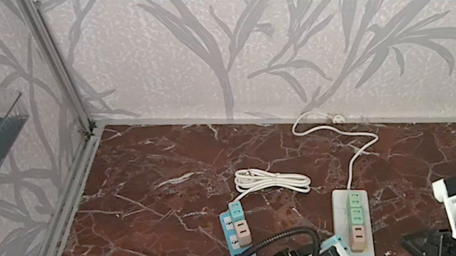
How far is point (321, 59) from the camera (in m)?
1.148
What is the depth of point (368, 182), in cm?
113.0
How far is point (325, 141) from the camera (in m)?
1.214
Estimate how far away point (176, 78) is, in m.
1.185
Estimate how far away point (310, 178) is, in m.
1.112
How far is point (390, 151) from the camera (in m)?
1.193
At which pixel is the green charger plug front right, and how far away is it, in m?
(354, 204), 0.998 m
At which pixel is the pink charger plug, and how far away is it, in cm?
(243, 229), 95.7 cm
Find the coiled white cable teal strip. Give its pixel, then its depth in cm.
(245, 180), 109.2 cm
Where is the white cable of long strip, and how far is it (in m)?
(376, 138), 1.185 m
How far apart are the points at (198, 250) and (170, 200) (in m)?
0.160
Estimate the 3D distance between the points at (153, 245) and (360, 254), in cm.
45.0
